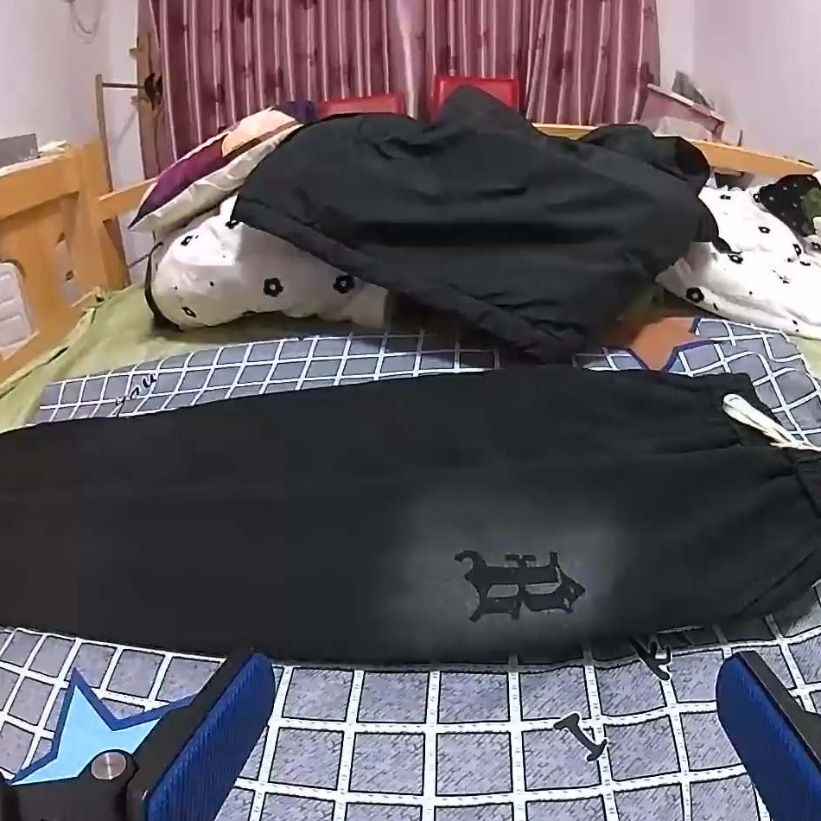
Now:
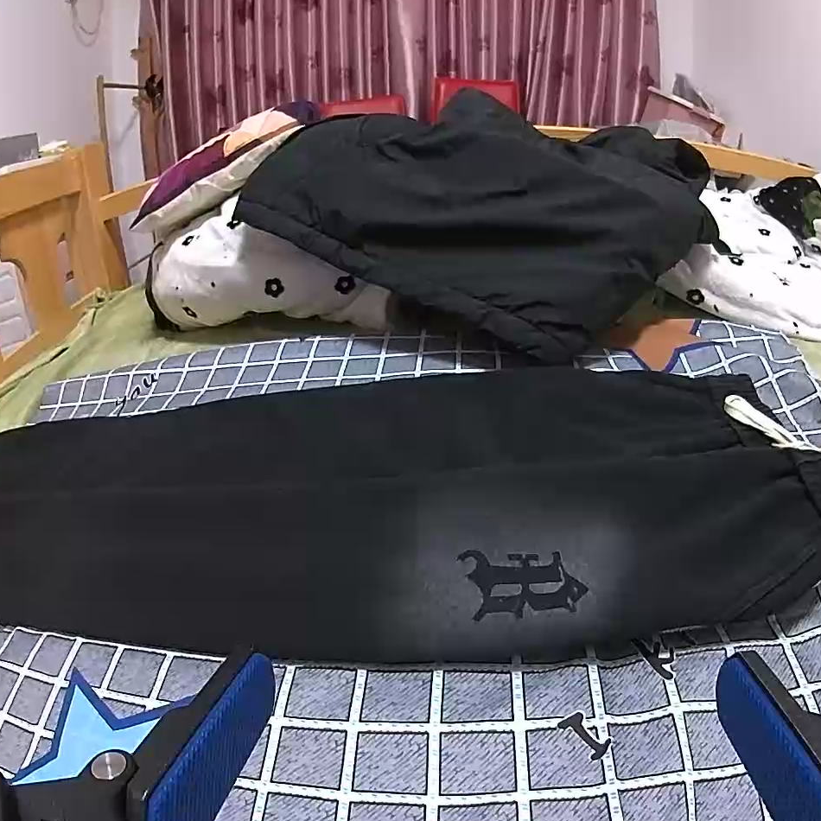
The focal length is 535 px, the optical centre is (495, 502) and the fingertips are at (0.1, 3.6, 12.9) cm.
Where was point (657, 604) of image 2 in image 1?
[654, 604]
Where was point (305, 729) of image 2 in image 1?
[302, 730]
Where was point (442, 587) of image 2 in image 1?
[438, 587]
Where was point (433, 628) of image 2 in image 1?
[429, 629]
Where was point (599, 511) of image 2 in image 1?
[596, 511]
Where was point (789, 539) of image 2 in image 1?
[787, 539]
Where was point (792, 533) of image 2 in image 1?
[789, 533]
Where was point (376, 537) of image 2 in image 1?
[373, 538]
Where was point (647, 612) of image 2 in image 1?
[644, 612]
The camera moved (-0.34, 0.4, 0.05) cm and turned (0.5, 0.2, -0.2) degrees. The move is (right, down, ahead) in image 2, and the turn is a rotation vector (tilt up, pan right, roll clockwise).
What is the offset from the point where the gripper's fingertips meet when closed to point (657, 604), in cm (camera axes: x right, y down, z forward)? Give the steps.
Match in image 1: (654, 604)
Lens distortion: small
Without the rotation = (654, 604) rotated by (-0.5, -0.2, 0.2) degrees = (652, 609)
Shift in x = 652 − 657 = -5 px, too small to triangulate
Depth by eye ≈ 28.3 cm
Right of the camera ≈ 8.9 cm
Down from the camera ≈ 5.7 cm
From the fingertips = (right, down, depth) − fingertips = (8.9, 5.7, 28.3) − (0.1, 3.6, 12.9) = (8.8, 2.1, 15.4) cm
Between the fingers? no
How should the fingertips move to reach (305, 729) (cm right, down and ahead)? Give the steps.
Match in image 1: (302, 730)
Lens distortion: too large to triangulate
Depth by eye ≈ 24.5 cm
Right of the camera ≈ -9.8 cm
Down from the camera ≈ 11.7 cm
From the fingertips = (right, down, depth) − fingertips = (-9.8, 11.7, 24.5) − (0.1, 3.6, 12.9) = (-9.9, 8.1, 11.6) cm
Between the fingers? no
